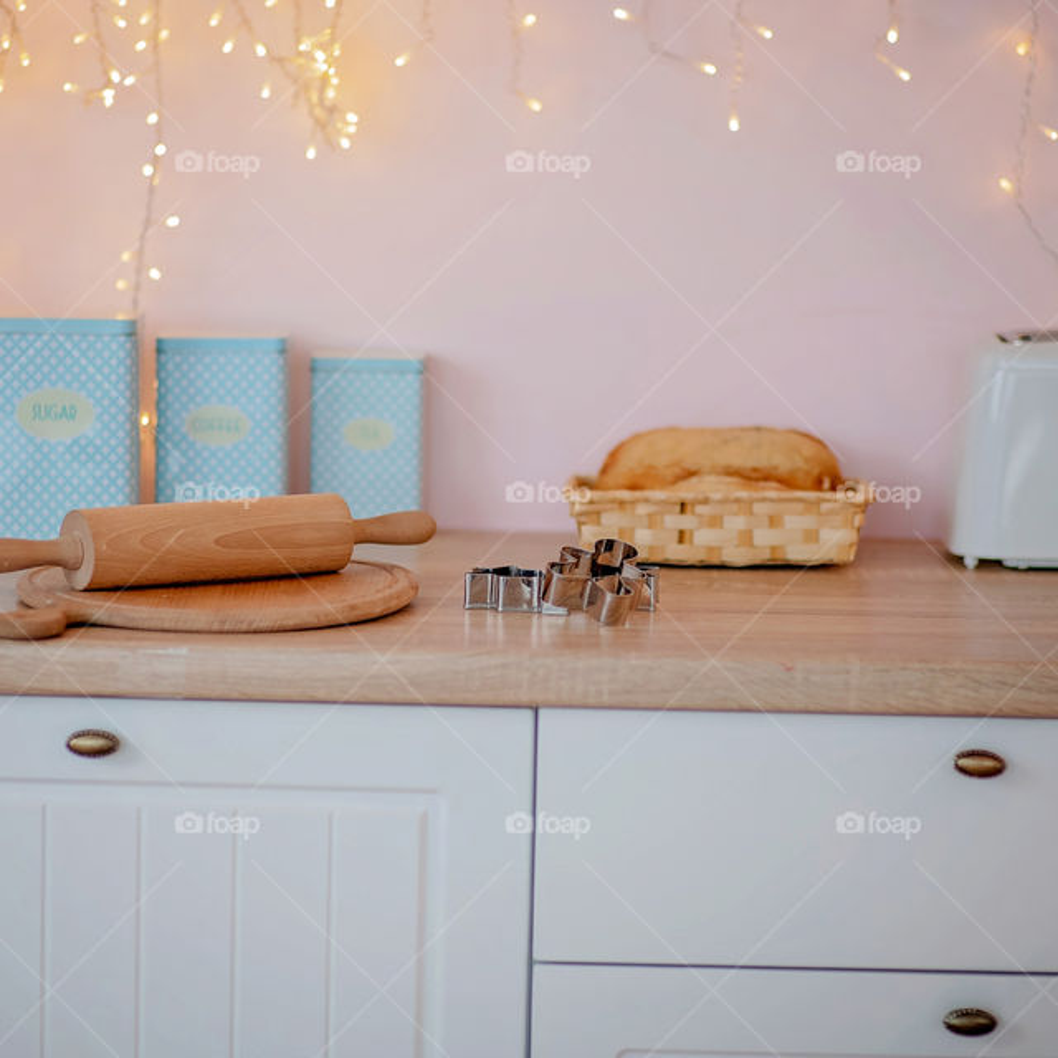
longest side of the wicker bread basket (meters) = 0.26
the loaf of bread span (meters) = 0.22
